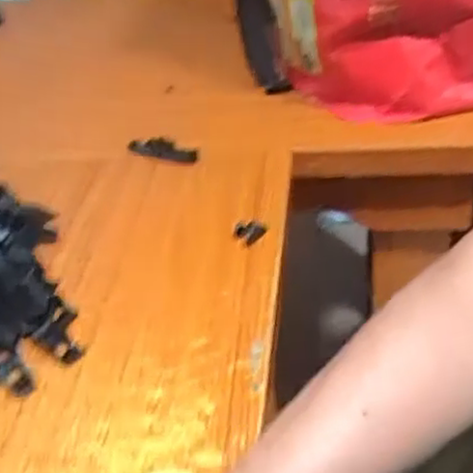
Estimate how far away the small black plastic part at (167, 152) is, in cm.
67.8
